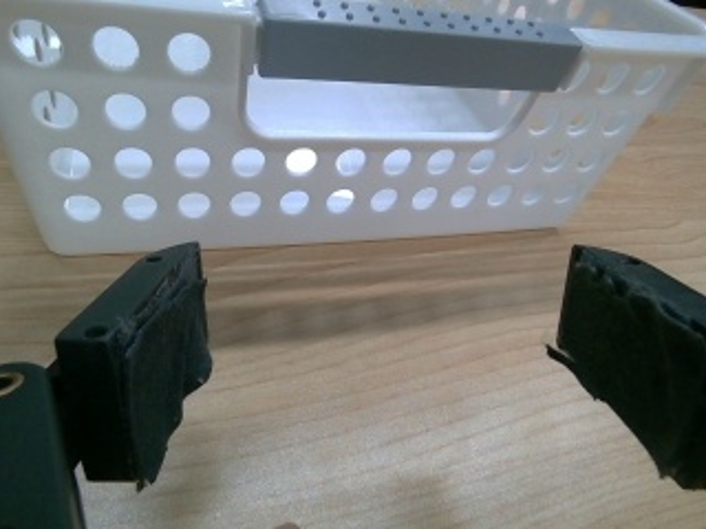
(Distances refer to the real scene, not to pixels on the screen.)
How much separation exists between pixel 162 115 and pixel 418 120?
0.506ft

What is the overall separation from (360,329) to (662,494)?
3.62 inches

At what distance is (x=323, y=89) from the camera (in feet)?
0.81

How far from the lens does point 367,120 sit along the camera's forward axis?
0.774 ft

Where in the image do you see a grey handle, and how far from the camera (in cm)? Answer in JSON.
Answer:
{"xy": [413, 49], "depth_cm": 11.0}

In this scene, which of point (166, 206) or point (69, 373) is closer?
point (69, 373)

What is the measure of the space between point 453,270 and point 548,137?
0.176 feet

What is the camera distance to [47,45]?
10.3 centimetres

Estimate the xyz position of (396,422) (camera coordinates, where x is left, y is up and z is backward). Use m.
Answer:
(-0.011, -0.042, -0.129)

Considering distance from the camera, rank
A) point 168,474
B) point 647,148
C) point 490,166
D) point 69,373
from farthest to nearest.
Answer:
1. point 647,148
2. point 490,166
3. point 168,474
4. point 69,373

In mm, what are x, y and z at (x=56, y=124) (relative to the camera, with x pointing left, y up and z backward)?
(75, 35, -117)

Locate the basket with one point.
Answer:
(309, 122)

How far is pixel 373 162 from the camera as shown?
0.15m

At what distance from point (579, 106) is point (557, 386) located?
0.283 feet

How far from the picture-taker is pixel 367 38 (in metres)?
0.10

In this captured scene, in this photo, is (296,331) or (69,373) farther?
(296,331)

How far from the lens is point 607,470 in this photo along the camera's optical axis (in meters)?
0.13

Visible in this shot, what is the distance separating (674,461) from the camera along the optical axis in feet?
0.23

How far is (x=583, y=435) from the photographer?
13.7 cm
